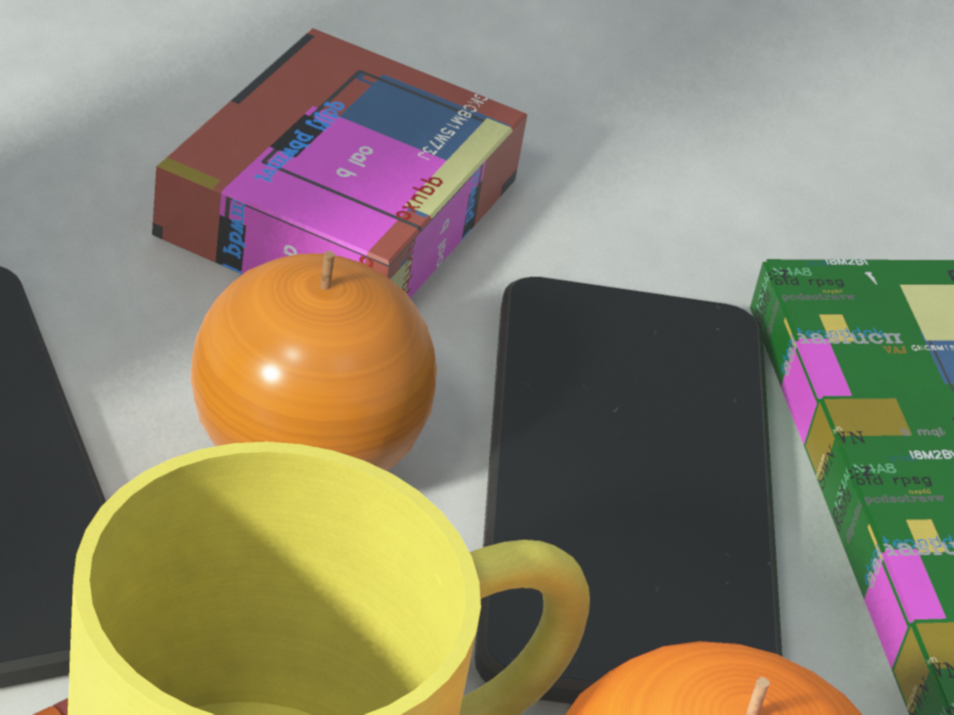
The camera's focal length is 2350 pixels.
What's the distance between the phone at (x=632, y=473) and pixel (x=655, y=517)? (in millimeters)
Close to 16 mm.
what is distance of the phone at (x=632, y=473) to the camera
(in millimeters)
606 mm.
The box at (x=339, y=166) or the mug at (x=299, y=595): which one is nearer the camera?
Closer: the mug
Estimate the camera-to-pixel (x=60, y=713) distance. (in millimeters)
Somewhere near 519 mm.
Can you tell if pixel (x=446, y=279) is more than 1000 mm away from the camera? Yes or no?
No.
